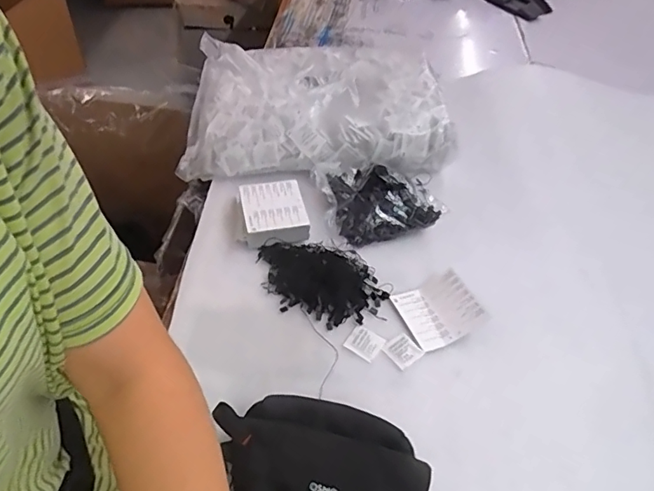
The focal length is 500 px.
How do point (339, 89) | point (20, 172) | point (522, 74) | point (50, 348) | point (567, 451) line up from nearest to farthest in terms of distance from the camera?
point (20, 172)
point (50, 348)
point (567, 451)
point (339, 89)
point (522, 74)

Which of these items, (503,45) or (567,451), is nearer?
(567,451)

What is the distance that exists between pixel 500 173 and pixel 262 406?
1.046 meters

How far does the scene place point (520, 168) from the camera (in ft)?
4.263

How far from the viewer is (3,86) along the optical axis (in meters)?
0.212

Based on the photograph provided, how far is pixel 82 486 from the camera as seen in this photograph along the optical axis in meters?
0.355

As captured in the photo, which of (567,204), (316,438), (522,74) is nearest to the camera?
(316,438)

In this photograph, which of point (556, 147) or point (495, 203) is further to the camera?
point (495, 203)

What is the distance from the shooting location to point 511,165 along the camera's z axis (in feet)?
4.283

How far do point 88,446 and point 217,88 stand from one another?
0.694 meters

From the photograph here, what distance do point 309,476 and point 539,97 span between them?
98.8 cm

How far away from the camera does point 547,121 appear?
116.0 centimetres

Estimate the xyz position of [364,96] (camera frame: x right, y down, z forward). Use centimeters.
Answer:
(6.5, -26.2, 89.2)

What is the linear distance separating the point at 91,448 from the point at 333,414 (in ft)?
0.791

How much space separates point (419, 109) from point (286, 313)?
17.20 inches

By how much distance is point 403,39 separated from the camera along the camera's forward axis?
120.1 cm

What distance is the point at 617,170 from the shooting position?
3.787 feet

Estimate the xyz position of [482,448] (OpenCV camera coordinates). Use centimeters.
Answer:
(17.0, 22.3, 56.8)

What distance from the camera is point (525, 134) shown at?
48.44 inches

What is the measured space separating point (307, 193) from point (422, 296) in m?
0.248

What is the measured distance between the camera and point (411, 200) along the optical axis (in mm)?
759

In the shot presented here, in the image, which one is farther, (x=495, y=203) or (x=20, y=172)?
(x=495, y=203)

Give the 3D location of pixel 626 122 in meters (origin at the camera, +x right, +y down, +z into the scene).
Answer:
(0.605, -0.249, 1.062)
